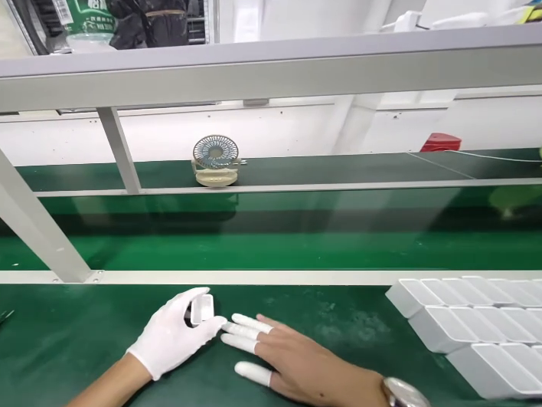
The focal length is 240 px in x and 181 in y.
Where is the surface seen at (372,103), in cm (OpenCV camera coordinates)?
(66.0, -92.1, 199.0)

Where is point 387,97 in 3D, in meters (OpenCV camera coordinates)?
(0.734, -0.937, 1.955)

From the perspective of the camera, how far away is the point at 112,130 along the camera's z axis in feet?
1.882

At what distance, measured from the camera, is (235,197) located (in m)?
0.972

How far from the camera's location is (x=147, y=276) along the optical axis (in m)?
0.442

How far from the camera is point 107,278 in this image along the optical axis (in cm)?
41.3

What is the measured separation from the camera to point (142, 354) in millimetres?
258

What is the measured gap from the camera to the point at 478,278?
0.509m

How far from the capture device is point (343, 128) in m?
2.486

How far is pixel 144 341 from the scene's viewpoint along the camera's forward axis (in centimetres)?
27.1

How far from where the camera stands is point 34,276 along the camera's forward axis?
37.8 centimetres

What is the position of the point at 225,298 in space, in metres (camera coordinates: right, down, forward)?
(-0.080, 0.224, 0.418)

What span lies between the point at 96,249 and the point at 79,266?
77 millimetres
